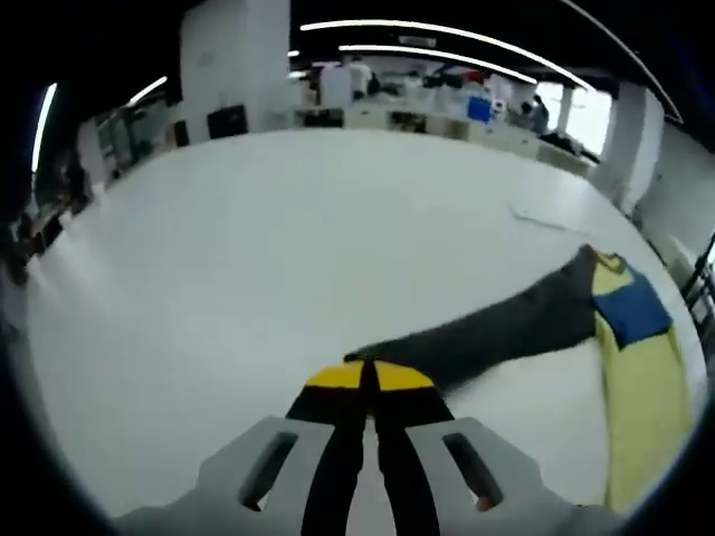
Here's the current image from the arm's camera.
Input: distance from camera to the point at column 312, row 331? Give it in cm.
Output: 18.2 cm.
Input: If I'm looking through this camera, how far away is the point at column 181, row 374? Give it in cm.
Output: 13.5 cm.
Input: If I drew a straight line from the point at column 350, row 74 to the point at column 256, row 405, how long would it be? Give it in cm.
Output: 235.0 cm.
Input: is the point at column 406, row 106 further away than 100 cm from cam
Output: Yes.
